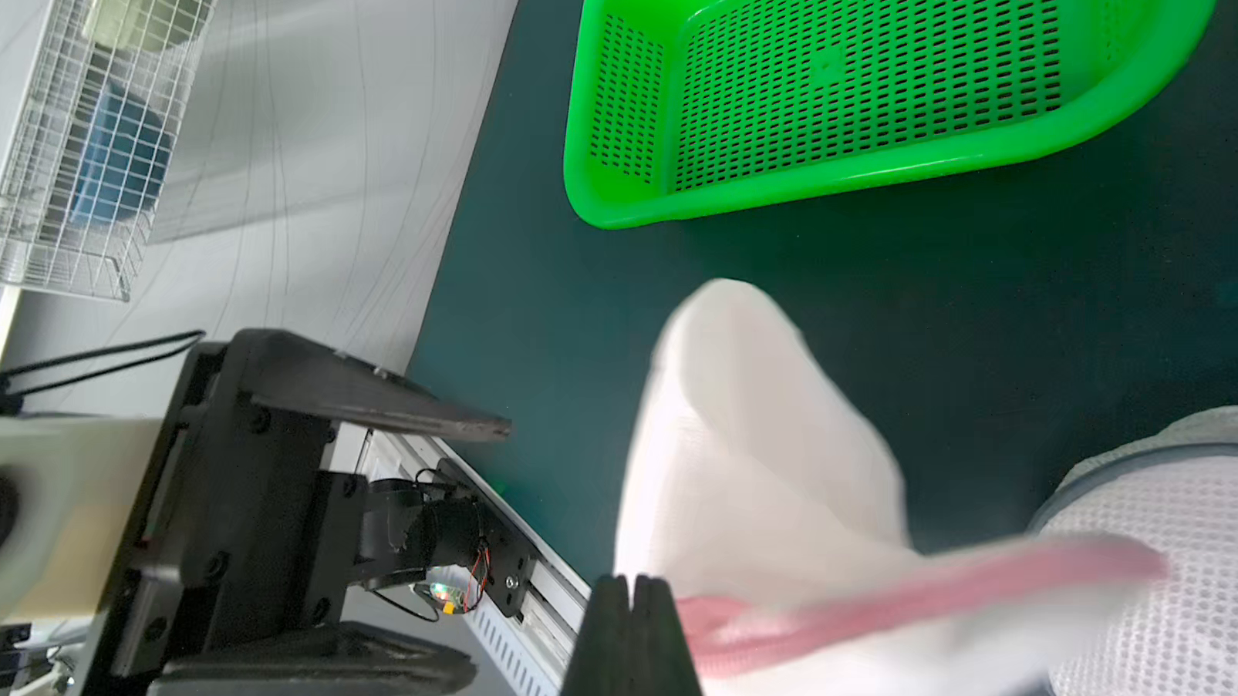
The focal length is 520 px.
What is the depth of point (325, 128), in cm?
64.5
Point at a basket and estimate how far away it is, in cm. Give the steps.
Location: (825, 185)
Endpoints: (578, 46), (1195, 46)
Apparent size = 1195 - 578 = 617 px
Real size ~ 39.5 cm
Depth = focal length * real size / apparent size = 520 * 39.5 / 617 = 33.3 cm
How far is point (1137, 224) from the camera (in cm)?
27.8
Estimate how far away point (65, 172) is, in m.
0.452
